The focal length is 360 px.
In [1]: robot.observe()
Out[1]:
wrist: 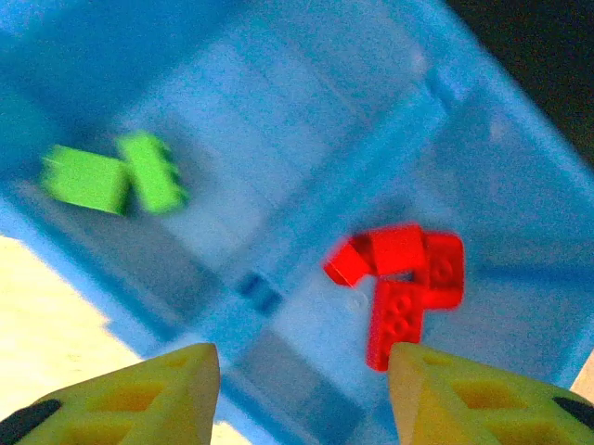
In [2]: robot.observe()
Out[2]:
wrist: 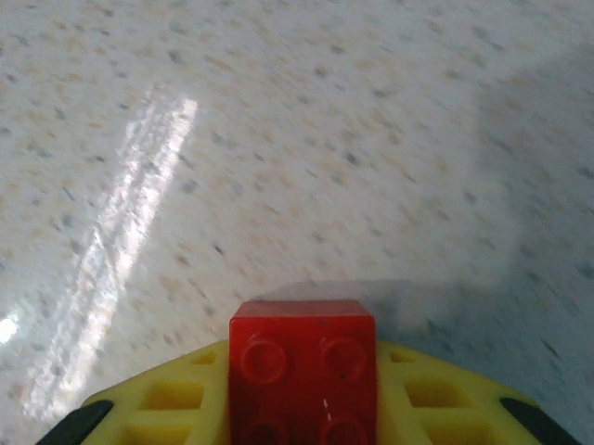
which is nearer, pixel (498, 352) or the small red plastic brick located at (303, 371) small red plastic brick located at (303, 371)
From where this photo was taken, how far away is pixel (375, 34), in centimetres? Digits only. 10.0
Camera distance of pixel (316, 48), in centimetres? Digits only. 9.9
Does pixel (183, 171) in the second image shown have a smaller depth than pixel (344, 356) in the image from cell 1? Yes.
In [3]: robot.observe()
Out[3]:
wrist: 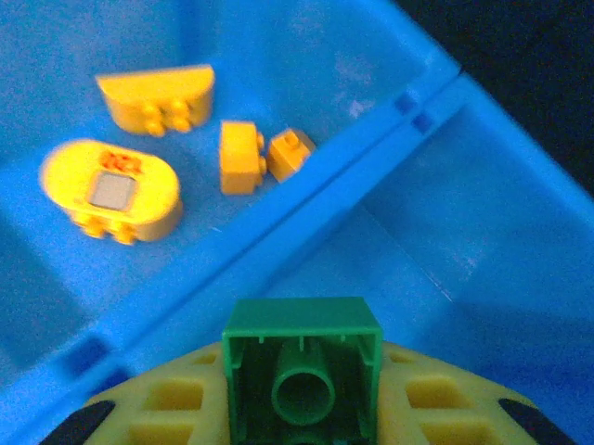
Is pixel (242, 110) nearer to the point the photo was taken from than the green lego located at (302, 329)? No.
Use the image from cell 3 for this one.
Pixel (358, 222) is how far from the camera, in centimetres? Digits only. 24.0
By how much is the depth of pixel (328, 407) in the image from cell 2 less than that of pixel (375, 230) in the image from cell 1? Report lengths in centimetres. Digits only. 21.6
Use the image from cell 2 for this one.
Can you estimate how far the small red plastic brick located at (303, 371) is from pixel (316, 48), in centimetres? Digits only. 8.2
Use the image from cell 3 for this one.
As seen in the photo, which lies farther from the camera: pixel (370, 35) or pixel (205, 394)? pixel (370, 35)
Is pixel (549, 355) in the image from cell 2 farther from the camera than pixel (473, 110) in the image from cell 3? No.
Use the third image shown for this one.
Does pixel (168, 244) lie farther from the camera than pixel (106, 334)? Yes.
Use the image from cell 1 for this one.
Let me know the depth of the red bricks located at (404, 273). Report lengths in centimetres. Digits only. 28.4
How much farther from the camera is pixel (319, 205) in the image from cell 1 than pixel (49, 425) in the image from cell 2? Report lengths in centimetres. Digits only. 7.1
